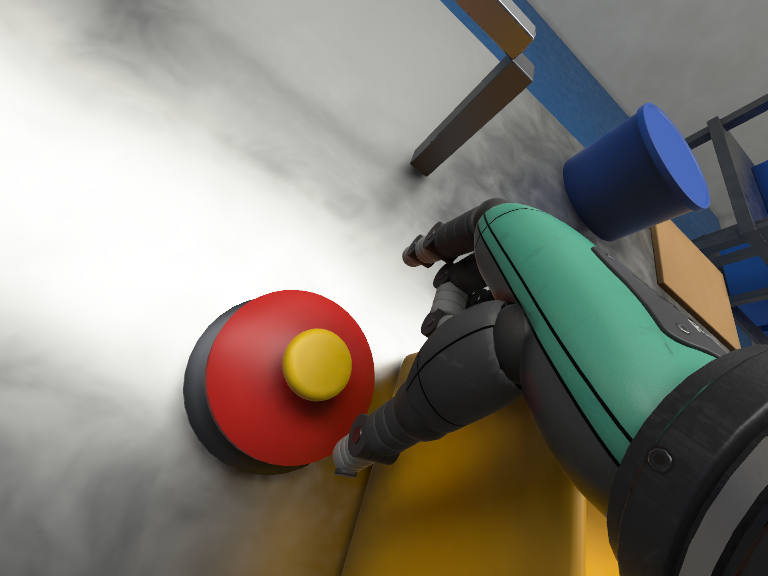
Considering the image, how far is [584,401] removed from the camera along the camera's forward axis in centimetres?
7.1

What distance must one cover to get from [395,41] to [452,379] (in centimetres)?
45.9

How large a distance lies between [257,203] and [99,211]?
0.306 ft

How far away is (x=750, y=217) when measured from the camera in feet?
4.11

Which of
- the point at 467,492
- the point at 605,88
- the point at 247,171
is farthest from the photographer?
the point at 605,88

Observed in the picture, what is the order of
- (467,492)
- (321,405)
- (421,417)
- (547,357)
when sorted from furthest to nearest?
(321,405), (467,492), (421,417), (547,357)

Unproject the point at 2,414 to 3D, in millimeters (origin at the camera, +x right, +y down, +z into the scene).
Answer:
(-173, 58, 165)

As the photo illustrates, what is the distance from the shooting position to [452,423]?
11.2cm

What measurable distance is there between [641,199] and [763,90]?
463.9cm

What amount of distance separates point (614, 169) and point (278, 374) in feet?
1.69

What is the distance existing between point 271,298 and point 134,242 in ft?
0.30

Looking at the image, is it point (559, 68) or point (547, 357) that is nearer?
point (547, 357)

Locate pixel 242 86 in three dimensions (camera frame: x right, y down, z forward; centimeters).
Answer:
(-11.4, -16.3, 29.4)

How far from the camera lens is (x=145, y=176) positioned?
23.2 centimetres

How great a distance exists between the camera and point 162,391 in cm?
20.0

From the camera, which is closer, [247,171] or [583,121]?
[247,171]

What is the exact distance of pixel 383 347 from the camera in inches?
11.25

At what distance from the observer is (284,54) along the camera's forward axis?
330 millimetres

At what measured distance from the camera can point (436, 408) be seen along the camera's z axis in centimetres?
11.0

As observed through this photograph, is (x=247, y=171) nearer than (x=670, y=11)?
Yes

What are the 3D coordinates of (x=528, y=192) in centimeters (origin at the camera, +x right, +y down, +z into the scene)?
(19.3, -12.7, 48.6)

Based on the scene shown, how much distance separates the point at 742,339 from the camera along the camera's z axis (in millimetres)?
3520

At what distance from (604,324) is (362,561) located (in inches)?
8.02
